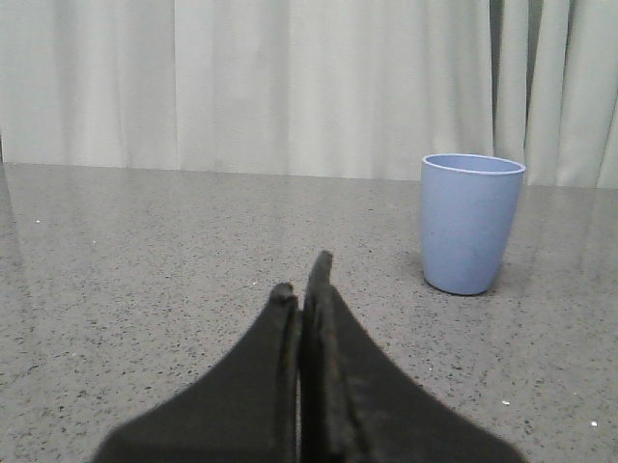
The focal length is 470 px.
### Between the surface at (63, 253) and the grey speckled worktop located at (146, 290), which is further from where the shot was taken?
The surface at (63, 253)

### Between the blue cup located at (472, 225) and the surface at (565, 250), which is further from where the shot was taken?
The surface at (565, 250)

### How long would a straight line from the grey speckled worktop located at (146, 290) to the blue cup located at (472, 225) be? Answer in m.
Roughly 0.260 m

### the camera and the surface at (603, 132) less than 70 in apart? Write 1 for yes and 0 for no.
1

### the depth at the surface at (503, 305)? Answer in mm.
Roughly 378 mm

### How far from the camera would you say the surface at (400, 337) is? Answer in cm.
Roughly 32.7 cm

